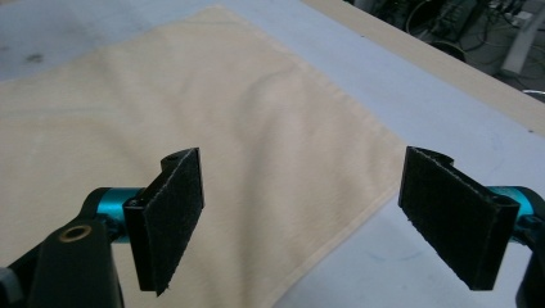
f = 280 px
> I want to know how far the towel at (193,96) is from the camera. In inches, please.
Approximately 11.3 in.
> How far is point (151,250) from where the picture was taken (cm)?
Approximately 6.8 cm.
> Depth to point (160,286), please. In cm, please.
Approximately 7.1 cm.
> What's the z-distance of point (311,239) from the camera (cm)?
Approximately 19.9 cm.
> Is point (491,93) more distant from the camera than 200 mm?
Yes.
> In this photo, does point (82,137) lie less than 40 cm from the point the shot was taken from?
Yes.
